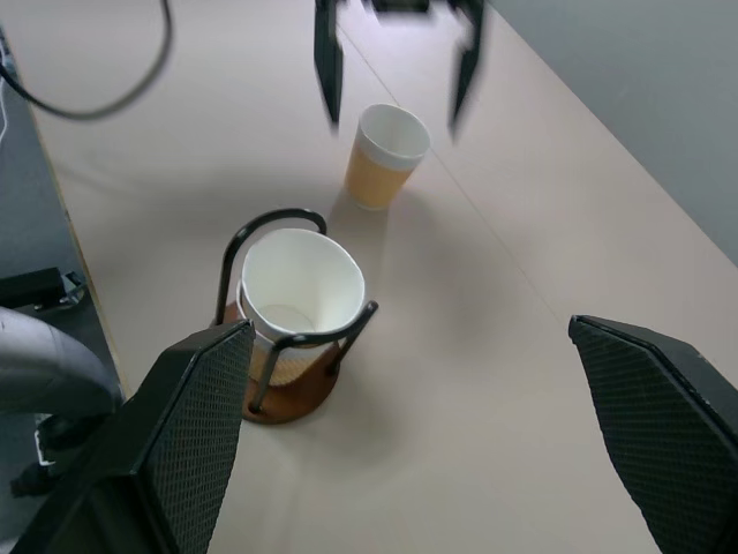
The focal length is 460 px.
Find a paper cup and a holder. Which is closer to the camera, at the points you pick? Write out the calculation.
Paper cup: pixel (393, 141), depth ≈ 46.2 cm
Holder: pixel (268, 404), depth ≈ 33.1 cm
Comparison: 33.1 < 46.2
Closer: holder
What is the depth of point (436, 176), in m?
0.541
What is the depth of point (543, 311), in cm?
49.4
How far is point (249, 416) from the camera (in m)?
0.323
